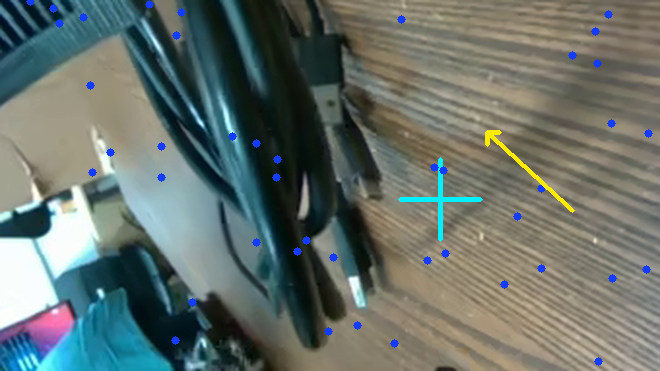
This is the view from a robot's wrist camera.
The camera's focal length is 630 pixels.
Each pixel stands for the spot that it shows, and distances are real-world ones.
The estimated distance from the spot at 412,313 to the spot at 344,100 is 85 millimetres.
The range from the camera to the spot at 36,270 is 3377 millimetres.
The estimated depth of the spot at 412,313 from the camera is 237 millimetres.
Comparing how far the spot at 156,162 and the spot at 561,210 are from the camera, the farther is the spot at 156,162.
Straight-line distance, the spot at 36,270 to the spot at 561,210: 3638 millimetres.
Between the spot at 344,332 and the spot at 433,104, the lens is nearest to the spot at 433,104.
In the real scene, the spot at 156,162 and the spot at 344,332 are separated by 329 millimetres, point to point.
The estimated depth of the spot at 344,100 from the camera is 214 millimetres.
